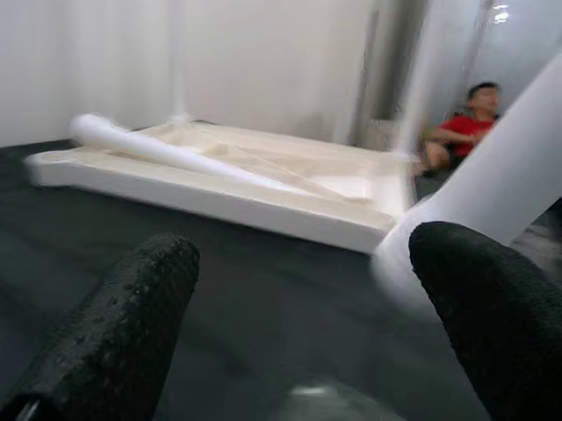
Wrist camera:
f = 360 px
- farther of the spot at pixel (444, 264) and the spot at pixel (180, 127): The spot at pixel (180, 127)
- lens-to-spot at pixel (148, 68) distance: 29 in
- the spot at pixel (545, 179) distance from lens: 6 in
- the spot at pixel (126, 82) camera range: 28 in
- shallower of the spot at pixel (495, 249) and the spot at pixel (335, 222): The spot at pixel (495, 249)
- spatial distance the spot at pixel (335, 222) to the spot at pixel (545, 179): 8 in
